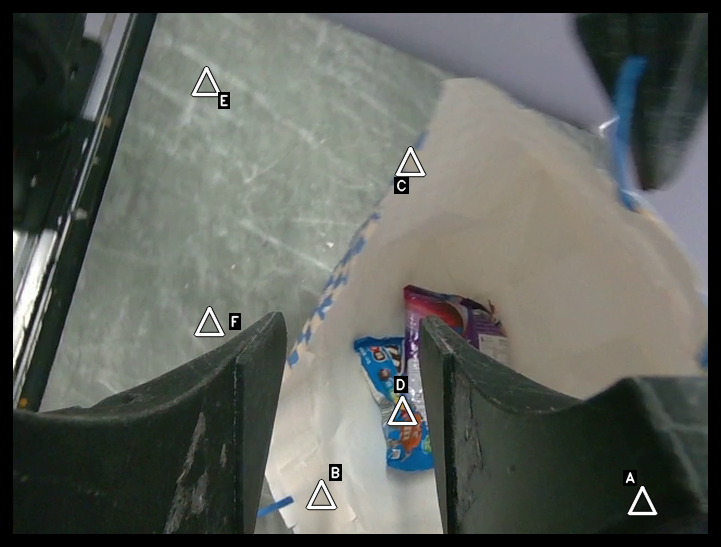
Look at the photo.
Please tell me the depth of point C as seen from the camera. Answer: Approximately 228 mm.
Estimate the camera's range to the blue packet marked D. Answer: It's about 368 mm away.
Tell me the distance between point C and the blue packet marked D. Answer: About 228 mm, straight-line.
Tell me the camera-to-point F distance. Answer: Close to 372 mm.
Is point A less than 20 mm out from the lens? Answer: no
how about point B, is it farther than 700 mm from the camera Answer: no
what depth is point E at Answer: 446 mm or so.
